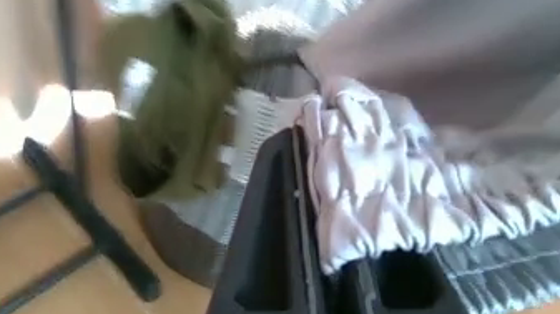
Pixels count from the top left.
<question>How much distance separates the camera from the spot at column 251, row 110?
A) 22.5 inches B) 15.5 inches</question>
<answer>A</answer>
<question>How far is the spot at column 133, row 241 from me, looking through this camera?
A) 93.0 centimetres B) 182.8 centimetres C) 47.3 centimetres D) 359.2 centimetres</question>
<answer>A</answer>
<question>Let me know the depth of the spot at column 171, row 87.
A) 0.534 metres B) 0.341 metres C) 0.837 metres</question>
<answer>A</answer>
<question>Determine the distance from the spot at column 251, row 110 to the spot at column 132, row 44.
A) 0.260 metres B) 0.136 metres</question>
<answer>B</answer>
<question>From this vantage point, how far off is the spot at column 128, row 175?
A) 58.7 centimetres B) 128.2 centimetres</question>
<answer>A</answer>
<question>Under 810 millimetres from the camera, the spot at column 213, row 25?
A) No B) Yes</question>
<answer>B</answer>
